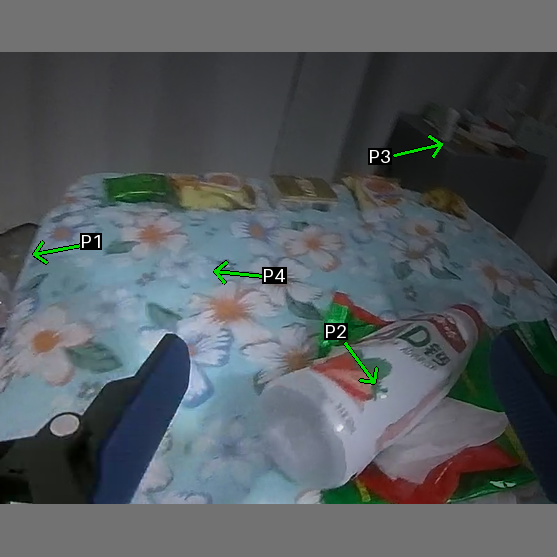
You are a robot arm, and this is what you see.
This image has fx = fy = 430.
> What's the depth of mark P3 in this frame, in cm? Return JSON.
{"answer_cm": 119.0}
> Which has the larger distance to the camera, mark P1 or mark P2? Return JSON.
{"answer": "mark P1"}
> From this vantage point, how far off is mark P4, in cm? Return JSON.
{"answer_cm": 36.9}
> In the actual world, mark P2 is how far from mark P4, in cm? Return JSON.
{"answer_cm": 19.8}
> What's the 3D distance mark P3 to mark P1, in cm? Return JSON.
{"answer_cm": 117.7}
